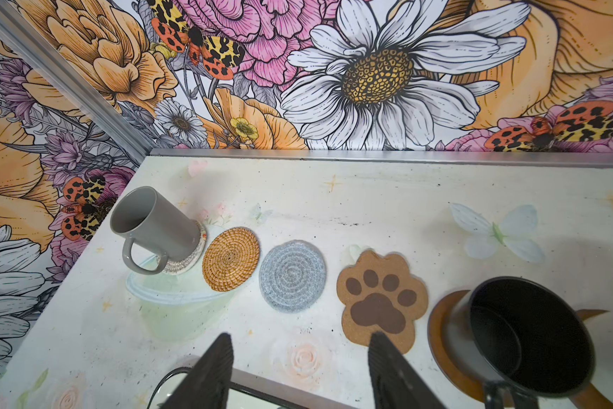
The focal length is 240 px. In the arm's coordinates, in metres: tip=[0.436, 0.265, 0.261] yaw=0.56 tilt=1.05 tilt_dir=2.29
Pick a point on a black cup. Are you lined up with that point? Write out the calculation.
Black cup: at (525, 333)
Spot straight below the gripper: (349, 362)
Error right in the picture ≈ 0.188 m
Error up in the picture ≈ 0.023 m
Picture right, in the arm's axes = (cos(yaw), sin(yaw)) = (cos(0.56), sin(0.56)) = (0.847, 0.531)
Picture up, in the arm's axes = (-sin(yaw), cos(yaw)) = (-0.531, 0.847)
Move = error right × picture right + error up × picture up = 0.188 × (0.847, 0.531) + 0.023 × (-0.531, 0.847) = (0.147, 0.119) m
Goal = tip + move = (0.436, 0.265) + (0.147, 0.119) = (0.583, 0.384) m
Distance to move = √(0.147² + 0.119²) = 0.189 m
Lined up (within 0.02 m)? 0.189 ≥ 0.02, so no
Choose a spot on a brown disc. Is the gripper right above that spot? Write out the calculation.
Brown disc: at (441, 327)
Spot straight below the gripper: (349, 362)
Error right in the picture ≈ 0.113 m
Error up in the picture ≈ 0.033 m
Picture right, in the arm's axes = (cos(yaw), sin(yaw)) = (cos(0.56), sin(0.56)) = (0.847, 0.531)
Picture up, in the arm's axes = (-sin(yaw), cos(yaw)) = (-0.531, 0.847)
Move = error right × picture right + error up × picture up = 0.113 × (0.847, 0.531) + 0.033 × (-0.531, 0.847) = (0.078, 0.088) m
Goal = tip + move = (0.436, 0.265) + (0.078, 0.088) = (0.514, 0.353) m
Distance to move = √(0.078² + 0.088²) = 0.118 m
Lined up (within 0.02 m)? 0.118 ≥ 0.02, so no
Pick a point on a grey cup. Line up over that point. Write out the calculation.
Grey cup: at (155, 224)
Spot straight below the gripper: (349, 362)
Error right in the picture ≈ -0.262 m
Error up in the picture ≈ 0.168 m
Picture right, in the arm's axes = (cos(yaw), sin(yaw)) = (cos(0.56), sin(0.56)) = (0.847, 0.531)
Picture up, in the arm's axes = (-sin(yaw), cos(yaw)) = (-0.531, 0.847)
Move = error right × picture right + error up × picture up = -0.262 × (0.847, 0.531) + 0.168 × (-0.531, 0.847) = (-0.311, 0.003) m
Goal = tip + move = (0.436, 0.265) + (-0.311, 0.003) = (0.125, 0.268) m
Distance to move = √((-0.311)² + 0.003²) = 0.311 m
Lined up already (within 0.02 m)? 0.311 ≥ 0.02, so no
